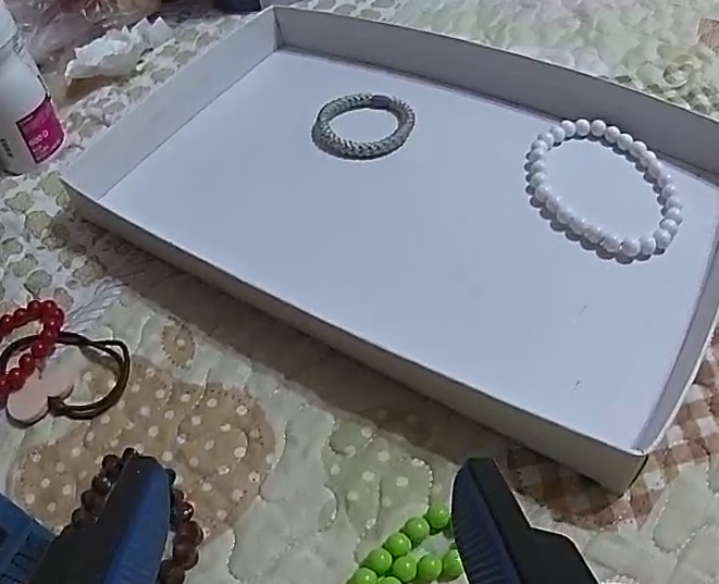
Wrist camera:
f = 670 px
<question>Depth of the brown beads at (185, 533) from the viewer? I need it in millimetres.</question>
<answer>About 248 mm from the camera.</answer>
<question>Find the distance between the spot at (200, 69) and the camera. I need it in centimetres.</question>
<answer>The camera is 42.4 cm from the spot at (200, 69).</answer>
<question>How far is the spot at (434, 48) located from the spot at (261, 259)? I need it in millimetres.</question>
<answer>185 mm</answer>
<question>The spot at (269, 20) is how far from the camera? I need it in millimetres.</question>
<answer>I'd say 457 mm.</answer>
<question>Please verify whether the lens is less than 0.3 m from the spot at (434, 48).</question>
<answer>no</answer>
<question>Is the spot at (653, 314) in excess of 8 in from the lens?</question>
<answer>yes</answer>
